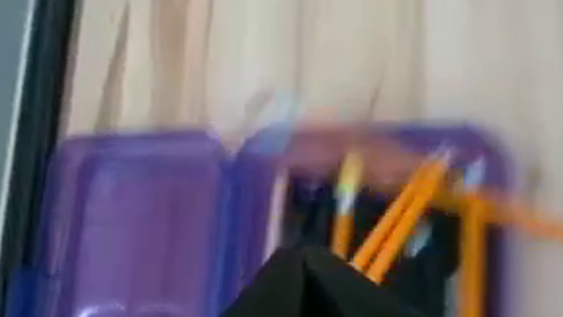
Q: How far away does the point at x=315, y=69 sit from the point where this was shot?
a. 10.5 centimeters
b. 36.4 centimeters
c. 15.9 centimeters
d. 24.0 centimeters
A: b. 36.4 centimeters
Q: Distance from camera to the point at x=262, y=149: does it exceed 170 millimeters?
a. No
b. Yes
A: b. Yes
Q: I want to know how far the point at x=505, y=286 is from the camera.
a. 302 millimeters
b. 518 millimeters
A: a. 302 millimeters
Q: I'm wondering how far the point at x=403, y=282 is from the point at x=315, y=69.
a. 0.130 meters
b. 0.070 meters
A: a. 0.130 meters
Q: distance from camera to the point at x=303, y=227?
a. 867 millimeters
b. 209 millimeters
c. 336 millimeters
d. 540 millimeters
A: c. 336 millimeters
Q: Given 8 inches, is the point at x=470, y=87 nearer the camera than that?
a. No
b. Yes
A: a. No
